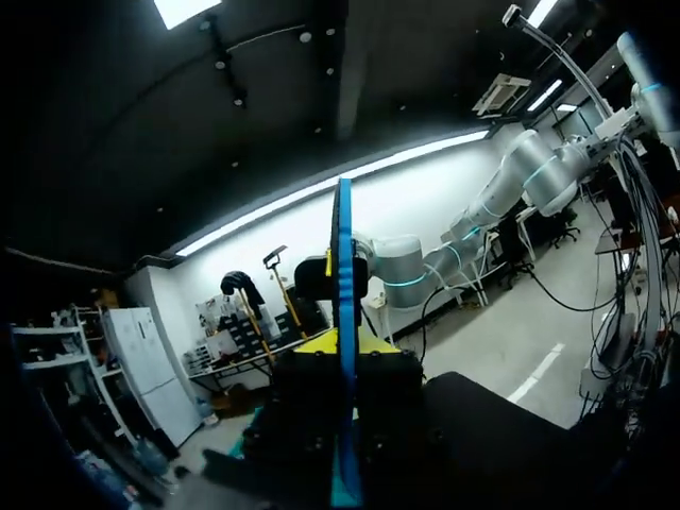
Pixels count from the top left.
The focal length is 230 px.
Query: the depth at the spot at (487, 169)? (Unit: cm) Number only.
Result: 356.5
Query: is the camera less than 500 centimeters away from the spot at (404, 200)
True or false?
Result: True.
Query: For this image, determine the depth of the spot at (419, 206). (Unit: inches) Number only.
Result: 132.2
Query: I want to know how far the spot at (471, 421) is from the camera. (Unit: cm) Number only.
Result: 36.1
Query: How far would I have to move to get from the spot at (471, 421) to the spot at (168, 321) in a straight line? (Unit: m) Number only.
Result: 3.764
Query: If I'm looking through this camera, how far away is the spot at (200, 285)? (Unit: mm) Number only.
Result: 3071
